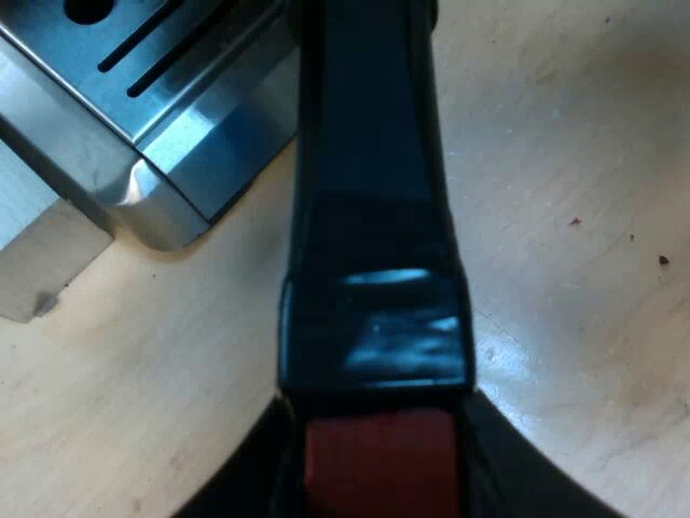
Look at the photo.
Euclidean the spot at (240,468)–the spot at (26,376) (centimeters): 22
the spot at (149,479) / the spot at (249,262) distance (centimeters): 10
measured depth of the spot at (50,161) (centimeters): 24
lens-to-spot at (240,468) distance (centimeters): 8
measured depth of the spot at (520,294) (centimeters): 27
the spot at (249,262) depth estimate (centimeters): 28
